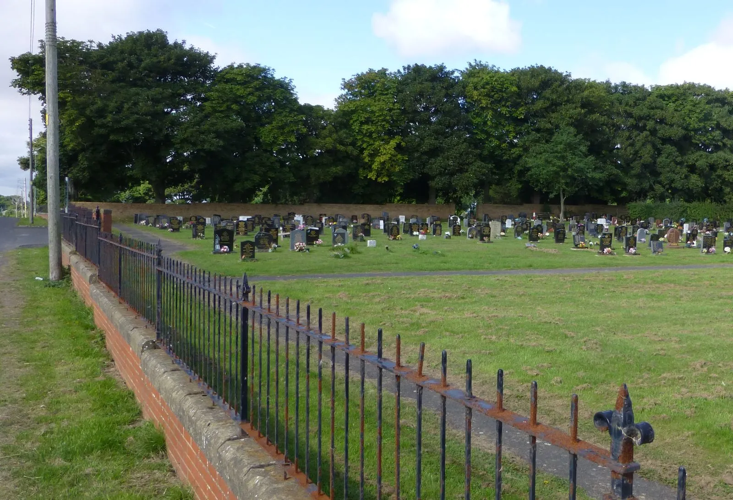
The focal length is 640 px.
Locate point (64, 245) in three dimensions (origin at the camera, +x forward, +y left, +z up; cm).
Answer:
(1680, 789, 11)

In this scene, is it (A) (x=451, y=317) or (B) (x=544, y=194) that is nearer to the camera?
(A) (x=451, y=317)

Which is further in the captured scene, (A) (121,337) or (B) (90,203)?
(B) (90,203)

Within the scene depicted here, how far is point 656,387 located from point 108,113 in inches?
1639

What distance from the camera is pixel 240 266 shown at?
1775cm

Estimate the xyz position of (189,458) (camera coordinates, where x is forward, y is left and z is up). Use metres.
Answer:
(4.49, 1.23, -1.46)

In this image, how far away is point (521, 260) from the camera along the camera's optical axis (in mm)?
20391

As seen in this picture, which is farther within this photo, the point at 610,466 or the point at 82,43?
the point at 82,43

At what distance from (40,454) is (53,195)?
1031 centimetres

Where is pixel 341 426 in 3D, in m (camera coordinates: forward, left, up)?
(5.41, 0.21, -1.49)

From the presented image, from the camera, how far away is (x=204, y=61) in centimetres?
4772

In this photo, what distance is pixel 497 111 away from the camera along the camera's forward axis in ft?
179

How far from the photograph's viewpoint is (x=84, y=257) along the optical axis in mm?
13133

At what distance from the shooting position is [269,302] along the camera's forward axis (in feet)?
12.6

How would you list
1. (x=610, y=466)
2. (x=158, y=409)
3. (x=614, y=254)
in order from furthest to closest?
1. (x=614, y=254)
2. (x=158, y=409)
3. (x=610, y=466)

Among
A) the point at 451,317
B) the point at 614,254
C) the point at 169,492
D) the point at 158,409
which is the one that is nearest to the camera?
the point at 169,492

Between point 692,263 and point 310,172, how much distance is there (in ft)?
110

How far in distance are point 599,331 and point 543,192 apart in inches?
2040

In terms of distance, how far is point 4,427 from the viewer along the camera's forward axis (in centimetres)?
566

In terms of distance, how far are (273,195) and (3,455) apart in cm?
4728

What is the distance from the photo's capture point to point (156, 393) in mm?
5465

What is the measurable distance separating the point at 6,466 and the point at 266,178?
148ft

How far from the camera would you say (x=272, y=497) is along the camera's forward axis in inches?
123
